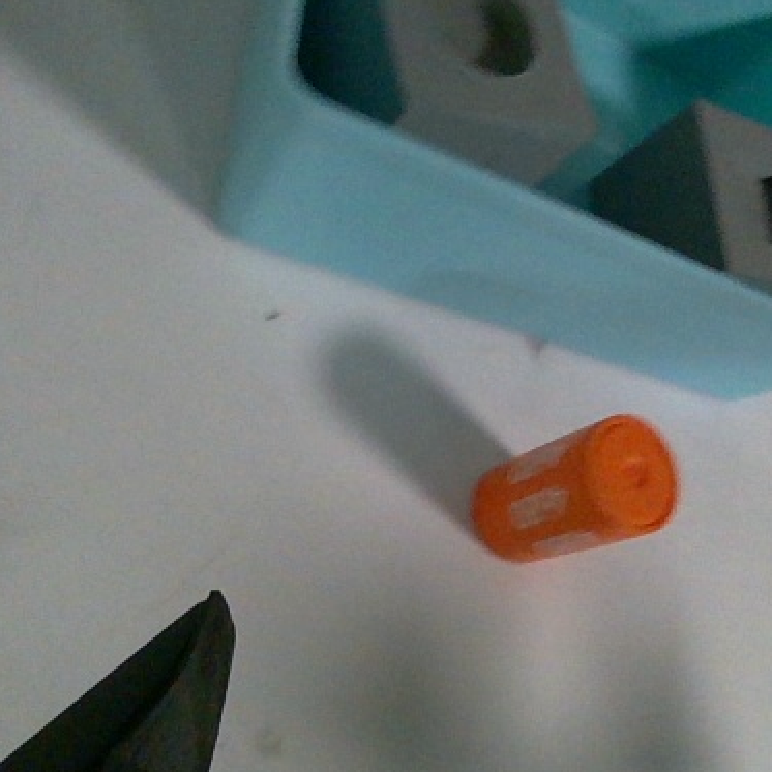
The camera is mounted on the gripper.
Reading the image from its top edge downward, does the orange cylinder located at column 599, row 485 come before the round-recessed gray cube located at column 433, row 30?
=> No.
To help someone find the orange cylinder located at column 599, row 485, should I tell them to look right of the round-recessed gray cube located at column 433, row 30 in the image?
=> Yes.
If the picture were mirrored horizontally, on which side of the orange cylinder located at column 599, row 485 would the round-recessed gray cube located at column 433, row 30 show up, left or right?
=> Right.
